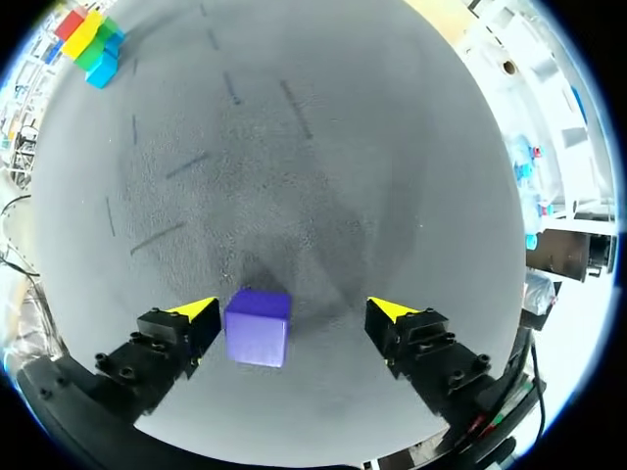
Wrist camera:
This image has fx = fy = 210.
- Guess how far the spot at pixel (184, 154) is from the lens.
A) 51 mm
B) 111 mm
- B)
- Guess how far the purple cube @ (257, 328) is from the lens.
A) 209 mm
B) 133 mm
C) 329 mm
D) 85 mm
- D)
- Guess how far the spot at pixel (222, 294) is from the lens.
A) 216 mm
B) 115 mm
- B)
- Guess how far the spot at pixel (316, 189) is from the lens.
A) 169 mm
B) 111 mm
- B)
- Guess how far the spot at pixel (160, 105) is from the lens.
A) 109 mm
B) 70 mm
- A)
- Guess how far the spot at pixel (223, 138) is from the lens.
A) 67 mm
B) 110 mm
C) 41 mm
D) 181 mm
- B)
- How far is the spot at pixel (371, 117) from where the picture was taken?
A) 163 mm
B) 71 mm
C) 108 mm
D) 47 mm
- C)
- Let me check the distance from the spot at pixel (184, 154) to the purple cube @ (257, 328).
A) 158 mm
B) 225 mm
C) 111 mm
D) 320 mm
- C)
